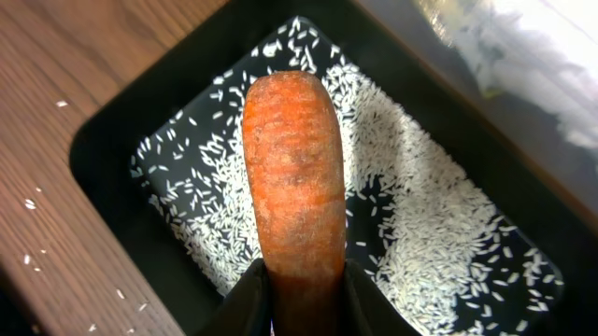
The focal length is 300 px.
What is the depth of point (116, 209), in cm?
17.9
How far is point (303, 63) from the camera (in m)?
0.210
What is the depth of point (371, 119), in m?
0.200
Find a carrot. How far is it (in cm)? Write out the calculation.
Position in the image: (291, 133)
Edges: (254, 207), (344, 200)
Size in the image = sqrt((344 - 254)^2 + (207 - 200)^2) = 90 px
Actual size: about 2.4 cm
Depth = focal length * actual size / size in the image = 300 * 2.4 / 90 = 8.0 cm
